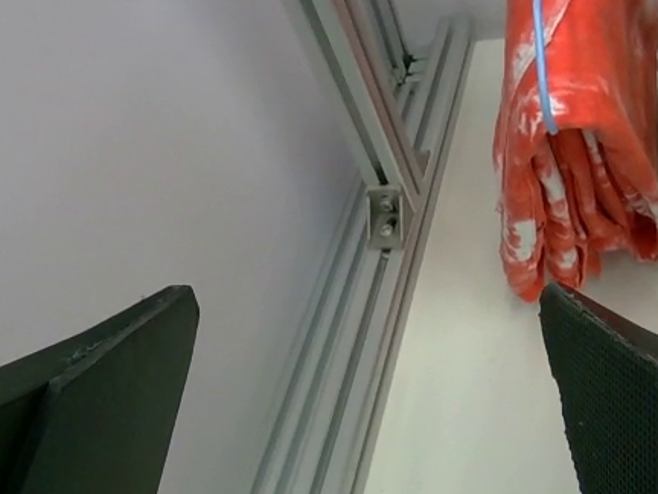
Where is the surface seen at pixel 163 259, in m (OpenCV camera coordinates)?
(-0.116, 0.009, 0.428)

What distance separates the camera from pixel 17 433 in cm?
7.9

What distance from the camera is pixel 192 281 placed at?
0.454 meters

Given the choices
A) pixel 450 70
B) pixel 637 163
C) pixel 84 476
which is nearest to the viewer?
pixel 84 476

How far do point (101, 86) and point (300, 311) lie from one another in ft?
0.962

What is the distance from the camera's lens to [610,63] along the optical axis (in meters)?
0.275

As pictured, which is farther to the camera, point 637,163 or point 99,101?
point 99,101

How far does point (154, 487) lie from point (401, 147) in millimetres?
424

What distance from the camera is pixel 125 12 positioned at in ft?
1.273

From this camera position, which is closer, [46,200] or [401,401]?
[46,200]

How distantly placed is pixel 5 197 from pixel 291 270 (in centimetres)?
29.2

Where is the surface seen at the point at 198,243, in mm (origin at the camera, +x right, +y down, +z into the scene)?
(-98, -3, 458)

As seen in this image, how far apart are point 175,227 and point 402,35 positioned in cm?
50.0

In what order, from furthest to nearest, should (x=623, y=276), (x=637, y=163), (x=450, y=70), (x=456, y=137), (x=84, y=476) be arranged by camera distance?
1. (x=450, y=70)
2. (x=456, y=137)
3. (x=623, y=276)
4. (x=637, y=163)
5. (x=84, y=476)

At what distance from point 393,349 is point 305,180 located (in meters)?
0.192

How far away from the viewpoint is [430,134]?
0.627 metres

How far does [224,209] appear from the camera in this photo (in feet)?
1.593

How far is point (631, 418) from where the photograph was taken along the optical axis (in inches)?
3.77

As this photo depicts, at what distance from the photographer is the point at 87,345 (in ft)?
0.340

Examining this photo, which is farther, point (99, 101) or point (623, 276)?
point (623, 276)

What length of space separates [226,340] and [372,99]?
22.5 cm

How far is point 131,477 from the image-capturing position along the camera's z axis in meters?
0.114

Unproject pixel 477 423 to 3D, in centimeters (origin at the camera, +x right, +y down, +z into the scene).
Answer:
(11.3, 13.3, 44.9)
